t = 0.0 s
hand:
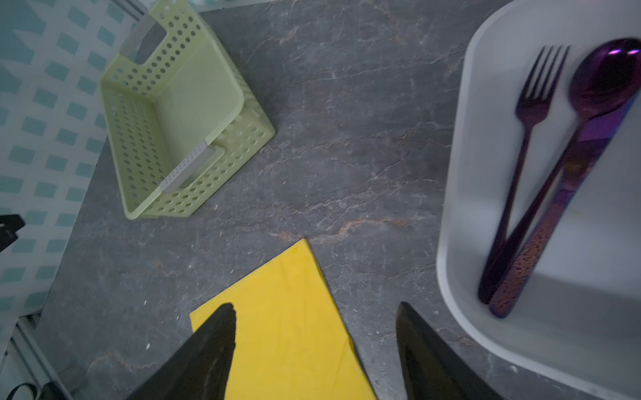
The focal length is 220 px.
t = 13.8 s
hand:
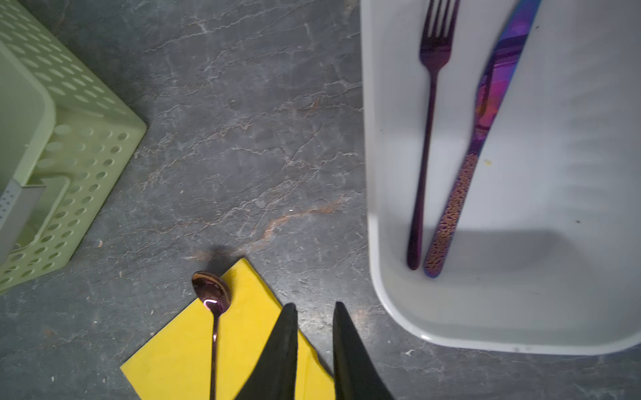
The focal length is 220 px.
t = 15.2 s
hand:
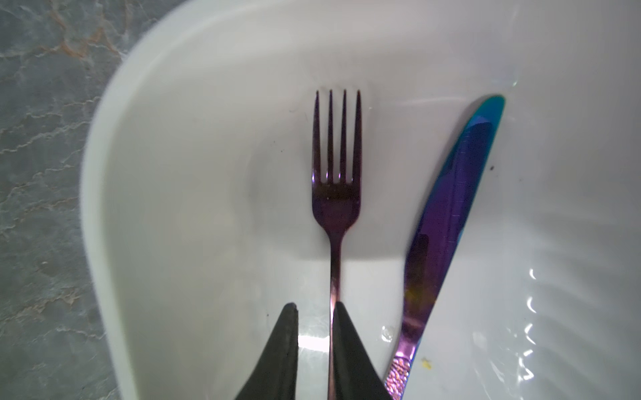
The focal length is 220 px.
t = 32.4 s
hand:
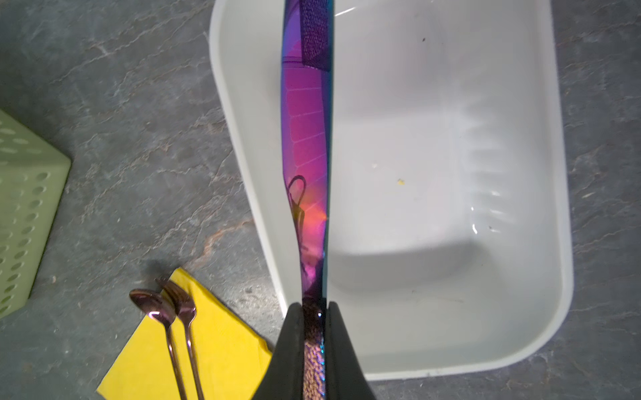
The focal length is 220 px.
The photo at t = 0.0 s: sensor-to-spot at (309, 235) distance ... 27.3 centimetres
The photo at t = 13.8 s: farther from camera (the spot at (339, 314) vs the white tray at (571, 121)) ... The white tray at (571, 121)
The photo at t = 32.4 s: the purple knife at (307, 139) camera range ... 7.3 centimetres
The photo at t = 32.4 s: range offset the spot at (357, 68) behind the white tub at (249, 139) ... 3.8 centimetres
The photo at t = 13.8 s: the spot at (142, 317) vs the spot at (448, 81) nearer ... The spot at (448, 81)
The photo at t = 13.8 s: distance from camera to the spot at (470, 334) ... 13.9 centimetres
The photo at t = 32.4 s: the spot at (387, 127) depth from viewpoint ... 17.7 centimetres
